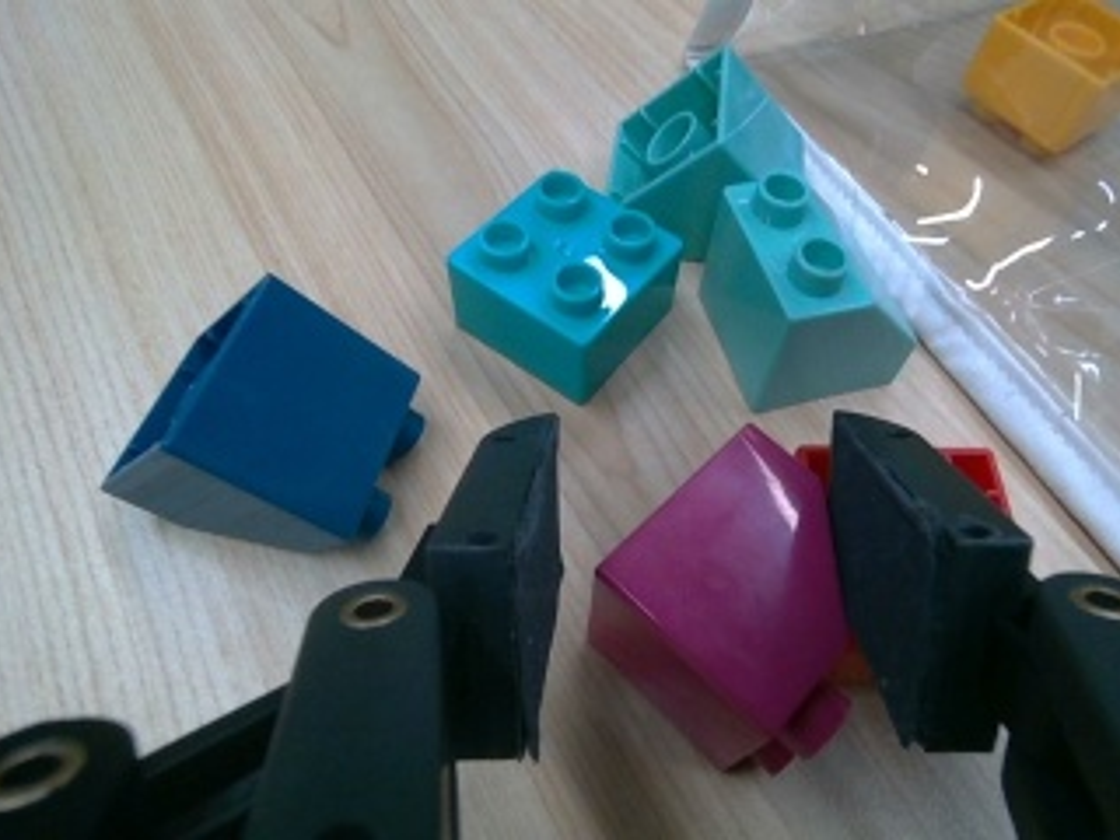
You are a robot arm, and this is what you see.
Turned a quarter turn clockwise, would the magenta sloped brick at x=715, y=586 sit above the dark blue brick at x=267, y=411 in the picture?
no
Measuring distance in pixels from the image's bottom edge, which of the dark blue brick at x=267, y=411 or the magenta sloped brick at x=715, y=586 is closer?
the magenta sloped brick
Which appears later when sweeping across the photo from right to left, the dark blue brick at x=267, y=411 or the magenta sloped brick at x=715, y=586?
the dark blue brick
